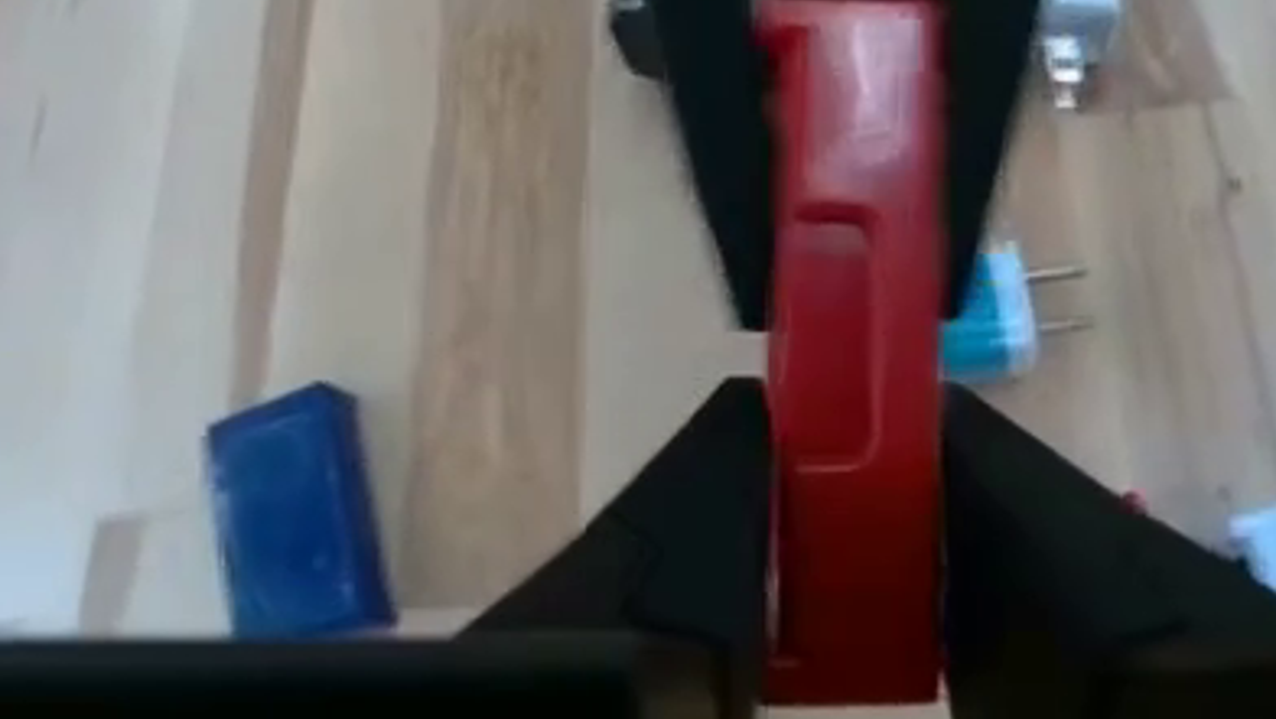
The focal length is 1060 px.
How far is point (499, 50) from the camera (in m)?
0.31
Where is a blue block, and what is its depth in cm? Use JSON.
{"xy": [304, 577], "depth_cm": 24.8}
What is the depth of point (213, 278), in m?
0.30
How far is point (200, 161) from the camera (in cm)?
31.7
